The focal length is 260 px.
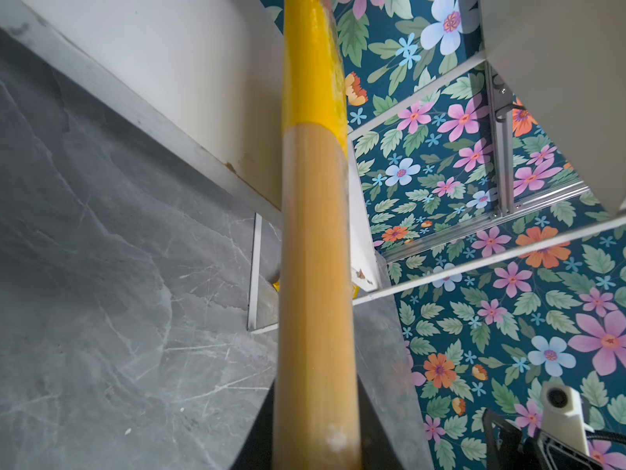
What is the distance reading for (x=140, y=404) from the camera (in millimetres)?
197

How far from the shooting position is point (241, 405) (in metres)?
0.265

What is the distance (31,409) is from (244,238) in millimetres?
231

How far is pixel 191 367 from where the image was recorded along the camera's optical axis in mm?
238

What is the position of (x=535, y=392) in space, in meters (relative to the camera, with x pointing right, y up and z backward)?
(0.552, -0.364, -0.631)

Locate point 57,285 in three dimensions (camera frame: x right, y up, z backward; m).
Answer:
(-0.174, -0.032, -0.183)

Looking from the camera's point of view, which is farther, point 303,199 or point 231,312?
point 231,312

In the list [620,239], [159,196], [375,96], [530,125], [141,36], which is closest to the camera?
[141,36]

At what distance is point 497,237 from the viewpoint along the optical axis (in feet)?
2.631

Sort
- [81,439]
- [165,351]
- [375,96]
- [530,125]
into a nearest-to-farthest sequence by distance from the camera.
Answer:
[81,439] < [165,351] < [375,96] < [530,125]

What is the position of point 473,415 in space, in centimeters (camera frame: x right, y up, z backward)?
(43.0, -44.9, -68.3)

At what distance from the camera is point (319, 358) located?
0.064m

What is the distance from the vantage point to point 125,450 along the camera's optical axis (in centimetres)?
18.1

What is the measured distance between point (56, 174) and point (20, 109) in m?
0.050

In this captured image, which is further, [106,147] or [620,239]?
[620,239]

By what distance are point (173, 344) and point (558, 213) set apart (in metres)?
0.981

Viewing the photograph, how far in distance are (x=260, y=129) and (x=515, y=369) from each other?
0.852m

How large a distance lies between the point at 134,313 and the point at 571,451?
439 mm

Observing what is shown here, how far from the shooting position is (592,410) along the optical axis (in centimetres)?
56.8

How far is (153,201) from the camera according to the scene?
0.264 metres

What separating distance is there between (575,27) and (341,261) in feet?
0.590

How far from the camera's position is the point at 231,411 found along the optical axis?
254mm

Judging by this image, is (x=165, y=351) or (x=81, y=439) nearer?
(x=81, y=439)
